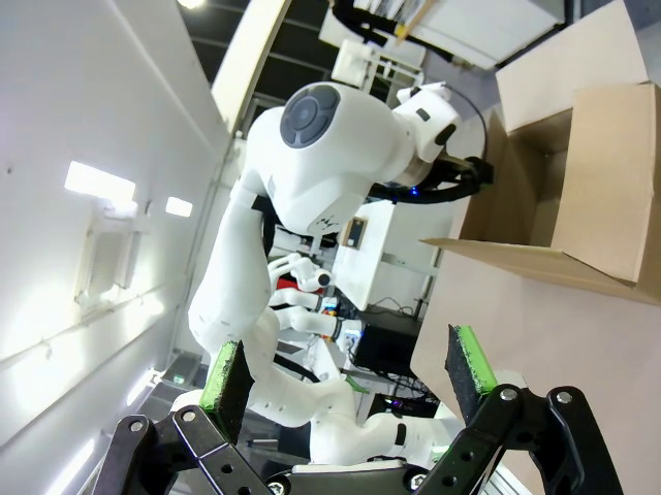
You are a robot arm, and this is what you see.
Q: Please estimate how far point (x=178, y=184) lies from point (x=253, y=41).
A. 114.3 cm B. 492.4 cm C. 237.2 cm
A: C.
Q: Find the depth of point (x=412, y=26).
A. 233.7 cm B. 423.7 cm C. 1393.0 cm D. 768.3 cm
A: A.
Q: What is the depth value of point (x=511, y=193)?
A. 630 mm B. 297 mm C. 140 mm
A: A.
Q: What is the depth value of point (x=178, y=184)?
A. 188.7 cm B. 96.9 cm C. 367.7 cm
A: C.
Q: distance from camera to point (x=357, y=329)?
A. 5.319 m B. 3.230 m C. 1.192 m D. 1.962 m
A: D.
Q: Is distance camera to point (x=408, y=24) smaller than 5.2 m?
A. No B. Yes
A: B.
